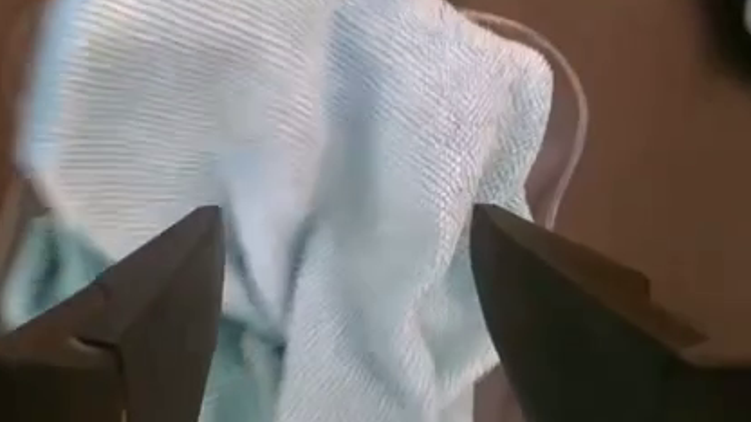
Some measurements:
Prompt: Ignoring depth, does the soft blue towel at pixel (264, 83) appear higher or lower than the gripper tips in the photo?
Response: higher

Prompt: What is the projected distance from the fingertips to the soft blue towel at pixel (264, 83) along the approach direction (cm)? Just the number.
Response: 5.4

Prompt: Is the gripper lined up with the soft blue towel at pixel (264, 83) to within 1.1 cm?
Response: no

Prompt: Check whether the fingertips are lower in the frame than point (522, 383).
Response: no

